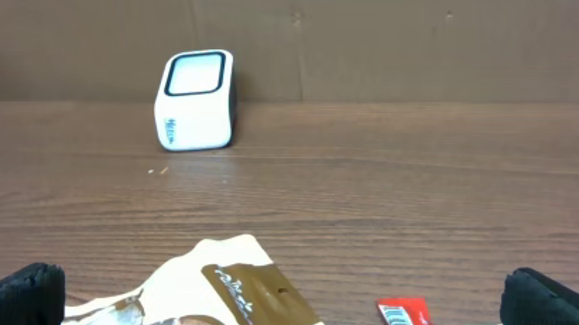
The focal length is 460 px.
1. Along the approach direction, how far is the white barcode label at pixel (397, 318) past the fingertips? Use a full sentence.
The approach-axis offset between the TCP and the white barcode label at pixel (397, 318) is 14.7 cm.
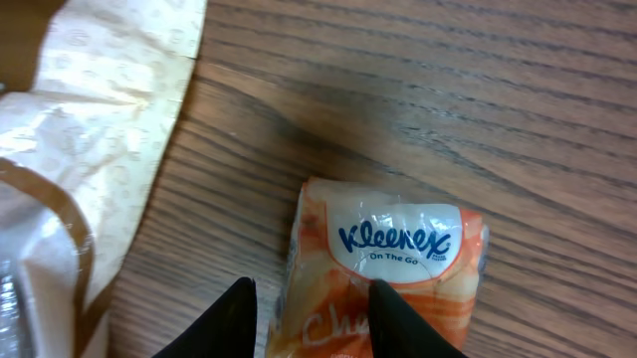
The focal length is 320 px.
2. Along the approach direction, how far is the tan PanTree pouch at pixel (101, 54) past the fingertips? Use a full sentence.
The approach-axis offset between the TCP and the tan PanTree pouch at pixel (101, 54) is 3.5 cm.
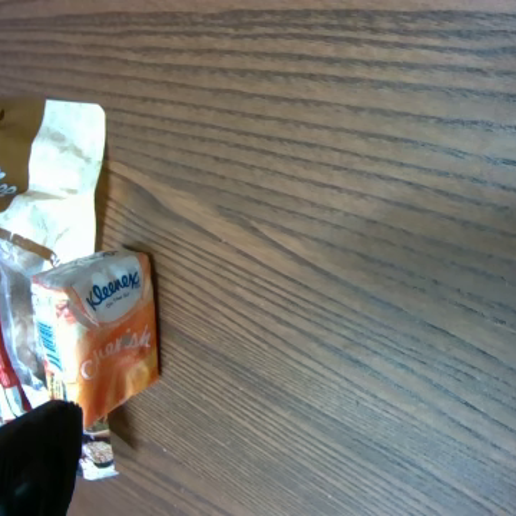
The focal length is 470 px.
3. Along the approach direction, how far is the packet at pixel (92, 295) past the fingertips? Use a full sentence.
The approach-axis offset between the TCP and the packet at pixel (92, 295) is 10.7 cm.
